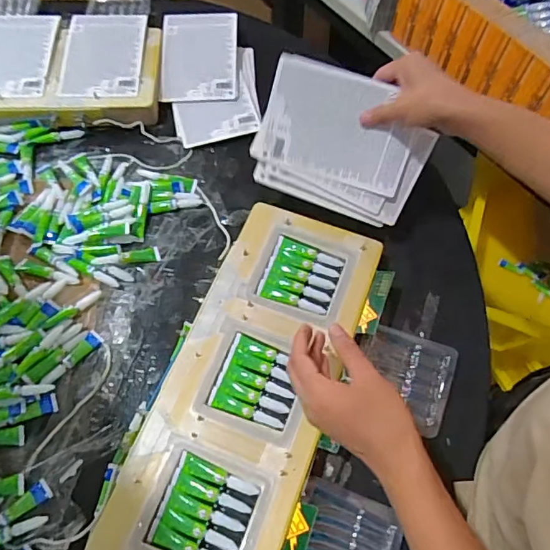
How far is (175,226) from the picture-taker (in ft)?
2.091

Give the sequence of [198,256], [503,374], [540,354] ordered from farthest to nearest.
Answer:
[503,374]
[540,354]
[198,256]

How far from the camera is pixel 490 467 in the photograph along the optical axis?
1.501 ft

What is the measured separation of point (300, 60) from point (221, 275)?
0.838ft

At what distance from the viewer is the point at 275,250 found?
1.913 ft

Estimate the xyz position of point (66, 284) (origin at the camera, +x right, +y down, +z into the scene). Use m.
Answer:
(-0.251, 0.011, 0.580)

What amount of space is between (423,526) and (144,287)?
0.403 meters

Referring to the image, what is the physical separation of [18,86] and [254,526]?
0.661 meters

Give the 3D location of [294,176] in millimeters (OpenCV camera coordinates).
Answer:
(23, -117, 581)

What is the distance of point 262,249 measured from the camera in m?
0.581

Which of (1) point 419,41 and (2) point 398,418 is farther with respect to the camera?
(1) point 419,41

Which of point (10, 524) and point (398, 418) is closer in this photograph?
point (398, 418)

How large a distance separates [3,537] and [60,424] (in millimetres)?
113

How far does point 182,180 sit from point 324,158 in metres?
0.201

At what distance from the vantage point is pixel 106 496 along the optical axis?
472 millimetres

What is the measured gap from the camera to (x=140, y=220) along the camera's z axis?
626 mm

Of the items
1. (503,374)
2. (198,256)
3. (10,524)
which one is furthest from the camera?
(503,374)

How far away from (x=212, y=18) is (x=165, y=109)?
0.178 metres

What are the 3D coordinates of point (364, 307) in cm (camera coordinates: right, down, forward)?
(10.1, 3.7, 54.4)

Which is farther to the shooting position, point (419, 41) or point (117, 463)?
point (419, 41)

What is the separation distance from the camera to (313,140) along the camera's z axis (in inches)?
22.28

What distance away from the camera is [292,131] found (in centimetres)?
56.3

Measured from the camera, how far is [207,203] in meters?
0.649
